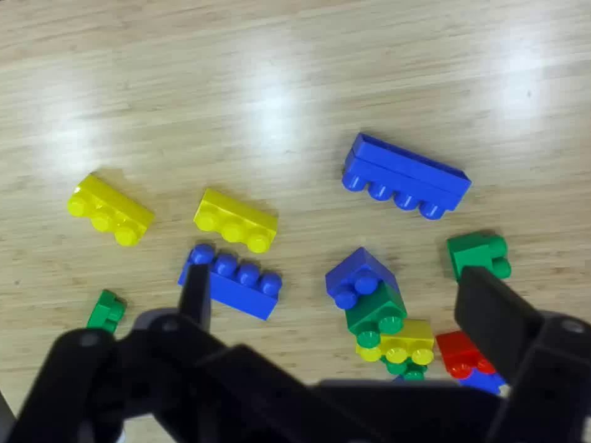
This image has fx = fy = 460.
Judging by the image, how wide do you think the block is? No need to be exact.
about 61 millimeters
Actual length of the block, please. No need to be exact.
about 136 millimeters
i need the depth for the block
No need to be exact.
about 499 millimeters
